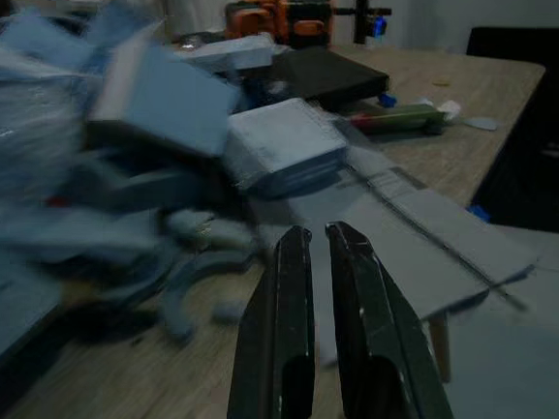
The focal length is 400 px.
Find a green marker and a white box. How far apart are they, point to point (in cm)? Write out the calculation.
Green marker: pixel (405, 117), depth ≈ 38.6 cm
White box: pixel (284, 143), depth ≈ 27.7 cm
Offset in the image plane ≈ 12.1 cm
Depth offset = 38.6 - 27.7 = 10.9 cm
Straight-line distance = sqrt(offset in the image plane^2 + depth offset^2) = sqrt(12.1^2 + 10.9^2) = 16.3 cm
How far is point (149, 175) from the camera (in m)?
0.246
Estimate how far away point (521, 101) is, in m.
0.462
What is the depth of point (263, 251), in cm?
24.8
